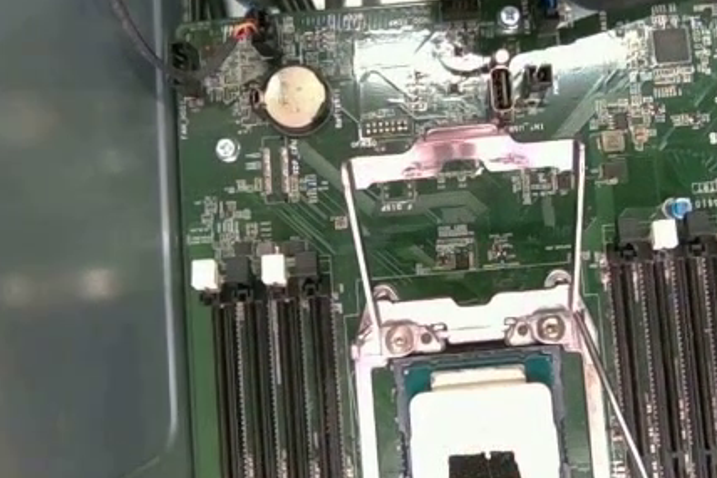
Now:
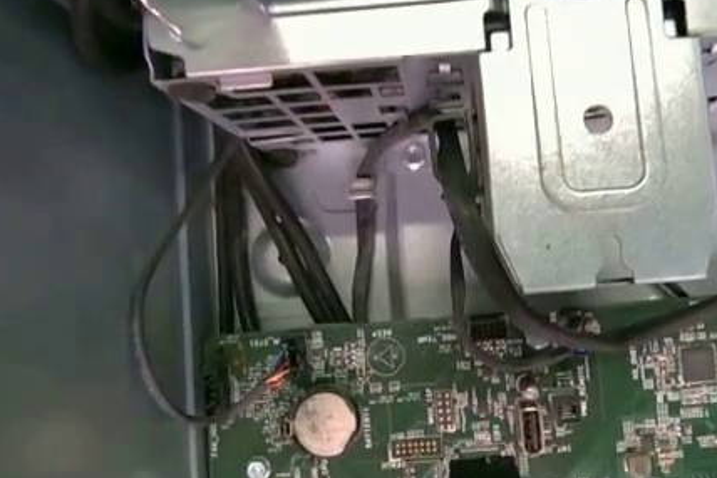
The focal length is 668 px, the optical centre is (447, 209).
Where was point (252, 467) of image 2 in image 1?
[221, 146]
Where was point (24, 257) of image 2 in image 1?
out of view
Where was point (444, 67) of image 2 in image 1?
out of view
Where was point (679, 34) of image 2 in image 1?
out of view
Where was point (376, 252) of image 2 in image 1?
out of view
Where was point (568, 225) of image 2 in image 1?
out of view
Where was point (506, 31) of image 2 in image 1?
out of view
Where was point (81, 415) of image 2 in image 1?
out of view
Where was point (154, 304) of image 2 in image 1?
out of view
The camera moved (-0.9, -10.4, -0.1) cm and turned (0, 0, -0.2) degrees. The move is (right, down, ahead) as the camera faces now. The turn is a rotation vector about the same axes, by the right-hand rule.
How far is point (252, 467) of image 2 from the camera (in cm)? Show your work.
Same point in image 1: (221, 146)
Lens distortion: small
Corrected for the turn = (221, 146) rotated by (0, 0, 0.2) degrees = (221, 145)
Disparity in y = 145 - 467 = -322 px
Pixels from centre = 145 - 209 = -64 px
Depth = (focal length · move down - pixels from centre · move ahead) / disparity = (668 · (-10.4) - (-64) · (-0.1)) / (-322) = (-6947.2 - 6.4) / (-322) = -6953.6 / (-322) = 21.6 cm
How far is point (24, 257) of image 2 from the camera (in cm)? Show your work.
Same point in image 1: out of view, so can't triangulate
Depth by eye ≈ 13.7 cm
